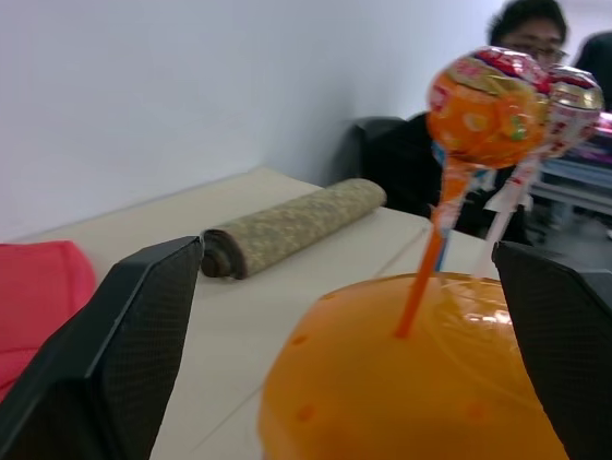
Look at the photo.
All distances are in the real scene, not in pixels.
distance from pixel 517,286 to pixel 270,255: 0.458 meters
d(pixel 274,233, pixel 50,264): 0.254 meters
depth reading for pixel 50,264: 0.474 meters
